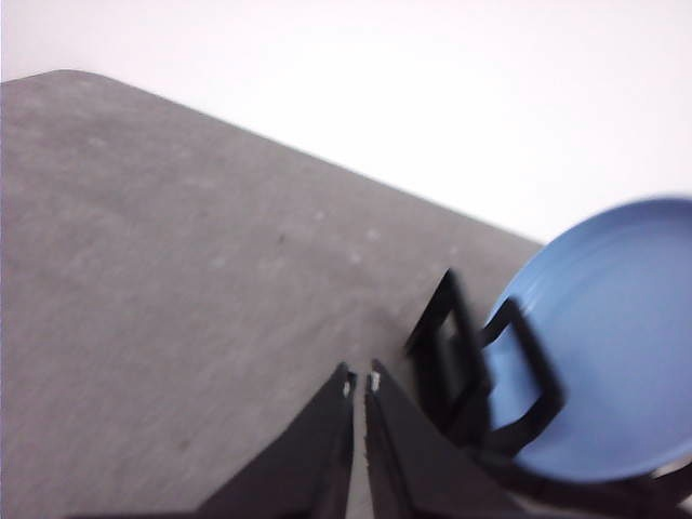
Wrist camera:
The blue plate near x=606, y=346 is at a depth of 34 centimeters.
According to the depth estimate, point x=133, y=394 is 27 centimeters from the camera.
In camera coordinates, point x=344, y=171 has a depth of 72 centimeters.
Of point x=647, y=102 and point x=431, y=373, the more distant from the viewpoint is point x=647, y=102.
